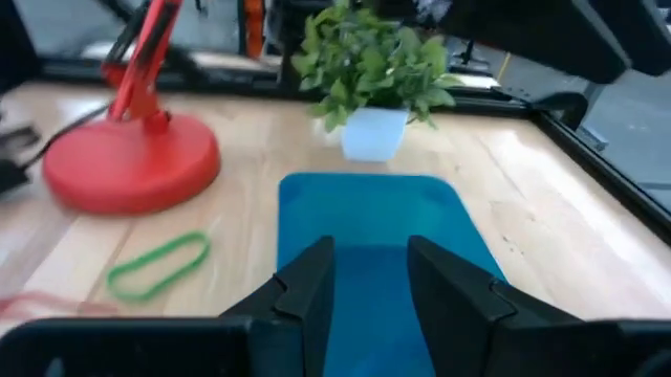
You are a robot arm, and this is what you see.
Q1. How far from the tips of my gripper is the small potted plant? Reply in plain English.
A1. From the fingertips, the distance to the small potted plant comes to 23.3 cm.

